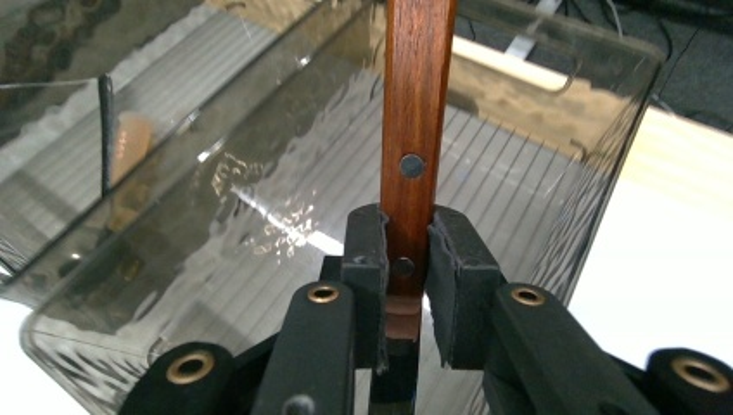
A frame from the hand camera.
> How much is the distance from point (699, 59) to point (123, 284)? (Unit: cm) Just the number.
162.9
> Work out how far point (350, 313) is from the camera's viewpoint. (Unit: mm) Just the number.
63
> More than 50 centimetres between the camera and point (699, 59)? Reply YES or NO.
YES
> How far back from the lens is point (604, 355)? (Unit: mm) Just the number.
53
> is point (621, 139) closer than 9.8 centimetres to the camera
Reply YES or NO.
NO
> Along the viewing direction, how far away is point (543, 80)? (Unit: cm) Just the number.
23.6
